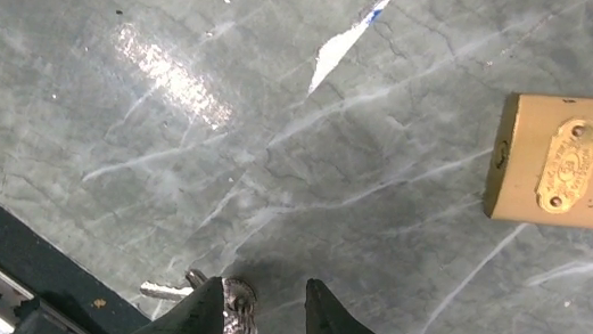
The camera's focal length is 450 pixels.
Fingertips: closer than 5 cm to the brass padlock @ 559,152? nope
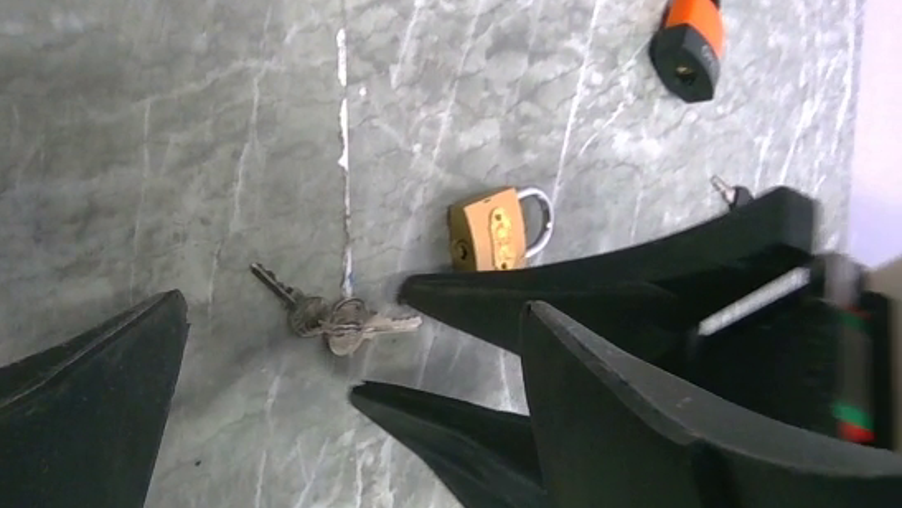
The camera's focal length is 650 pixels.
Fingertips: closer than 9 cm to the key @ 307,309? yep
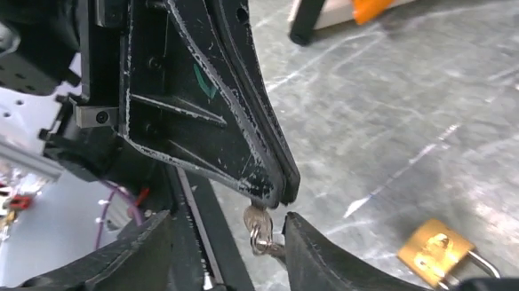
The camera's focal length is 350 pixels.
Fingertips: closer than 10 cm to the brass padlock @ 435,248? nope
